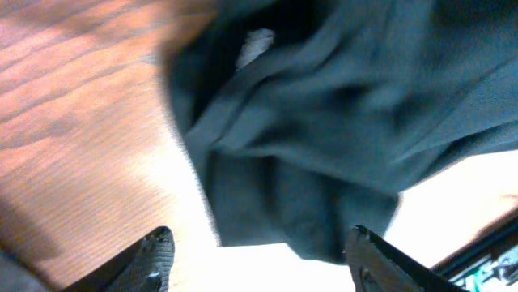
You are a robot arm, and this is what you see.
Operator: what correction lines the end effector up with the small white label? horizontal and vertical
Use a full sentence.
Robot: Move 0.1 inches to the left and 2.2 inches up to align with the small white label.
Operator: How far does the TCP still need to travel forward to reach the level of the small white label? Tell me briefly.
Robot: The small white label is 5.0 inches ahead.
Operator: How much further along its pointing direction must the tool tip go to reach the level of the black T-shirt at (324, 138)? Tell me briefly.
Robot: Around 5.1 inches forward.
Operator: Would you need to slide right to line up with the black T-shirt? Write 1 for yes and 0 for no.
Robot: 1
